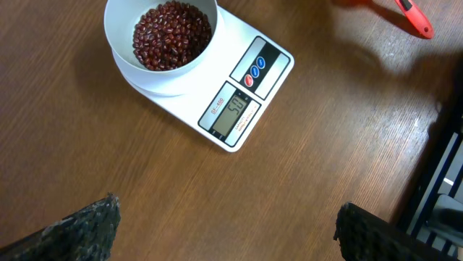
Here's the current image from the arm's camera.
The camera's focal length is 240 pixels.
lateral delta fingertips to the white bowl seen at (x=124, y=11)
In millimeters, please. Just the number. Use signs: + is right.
-124
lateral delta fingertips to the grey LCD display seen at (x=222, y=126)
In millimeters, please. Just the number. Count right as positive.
-12
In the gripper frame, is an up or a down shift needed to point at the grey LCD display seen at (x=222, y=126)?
down
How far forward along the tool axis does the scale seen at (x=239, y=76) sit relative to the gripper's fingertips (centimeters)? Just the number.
23.3
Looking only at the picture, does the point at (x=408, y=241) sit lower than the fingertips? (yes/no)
yes
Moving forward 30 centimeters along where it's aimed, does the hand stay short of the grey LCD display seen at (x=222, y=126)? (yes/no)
no
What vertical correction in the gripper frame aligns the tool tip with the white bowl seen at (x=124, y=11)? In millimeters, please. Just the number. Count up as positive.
78
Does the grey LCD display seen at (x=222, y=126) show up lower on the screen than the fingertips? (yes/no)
no
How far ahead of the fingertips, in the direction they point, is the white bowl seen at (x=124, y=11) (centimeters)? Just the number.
23.2
